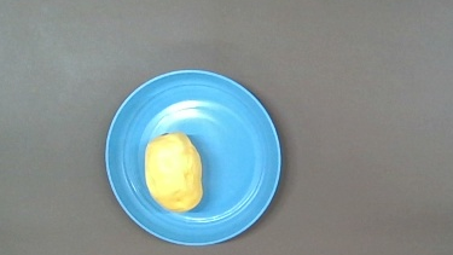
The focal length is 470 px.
Q1. I'm curious how wide the light-blue plate at (199, 104) is. Use m.
A1. Around 0.200 metres

